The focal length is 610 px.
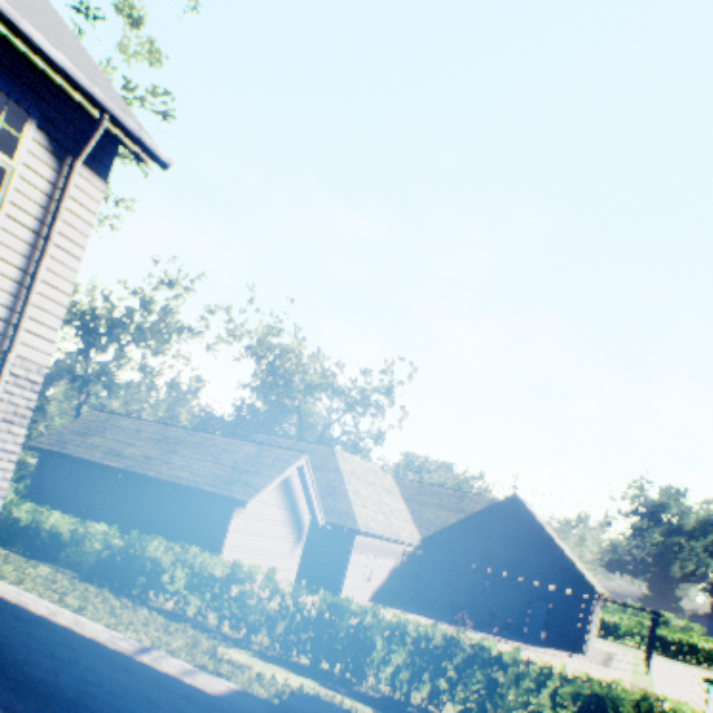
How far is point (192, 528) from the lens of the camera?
20.2 meters

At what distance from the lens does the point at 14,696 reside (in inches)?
224

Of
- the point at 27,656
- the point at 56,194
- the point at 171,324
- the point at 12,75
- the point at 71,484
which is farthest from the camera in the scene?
the point at 171,324

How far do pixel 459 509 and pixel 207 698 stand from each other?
36.6 m

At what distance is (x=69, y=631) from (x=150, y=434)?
64.2 feet

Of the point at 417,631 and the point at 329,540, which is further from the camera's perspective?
the point at 329,540

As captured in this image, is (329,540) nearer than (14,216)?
No

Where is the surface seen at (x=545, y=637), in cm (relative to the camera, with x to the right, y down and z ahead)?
(1038, 1559, 3226)

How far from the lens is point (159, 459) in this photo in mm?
22566

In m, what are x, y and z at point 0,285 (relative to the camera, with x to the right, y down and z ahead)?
(-4.25, -0.80, 7.31)

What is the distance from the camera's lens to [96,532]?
59.8 feet

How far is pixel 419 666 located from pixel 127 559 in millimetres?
9039

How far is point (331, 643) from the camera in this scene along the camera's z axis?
13.4m

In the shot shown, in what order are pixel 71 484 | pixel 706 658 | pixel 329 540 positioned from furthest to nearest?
pixel 706 658 → pixel 329 540 → pixel 71 484

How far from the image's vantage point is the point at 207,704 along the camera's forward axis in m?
5.10

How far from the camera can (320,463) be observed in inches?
1352

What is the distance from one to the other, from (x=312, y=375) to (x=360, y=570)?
32134 mm

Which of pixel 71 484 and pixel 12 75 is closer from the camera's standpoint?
pixel 12 75

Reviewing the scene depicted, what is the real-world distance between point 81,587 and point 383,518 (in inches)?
824

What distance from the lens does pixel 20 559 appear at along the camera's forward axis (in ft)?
52.5

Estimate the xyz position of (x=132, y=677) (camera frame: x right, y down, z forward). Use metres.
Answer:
(-2.18, 3.13, 5.50)

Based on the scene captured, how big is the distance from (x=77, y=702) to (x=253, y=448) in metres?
17.4

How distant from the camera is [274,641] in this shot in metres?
14.0
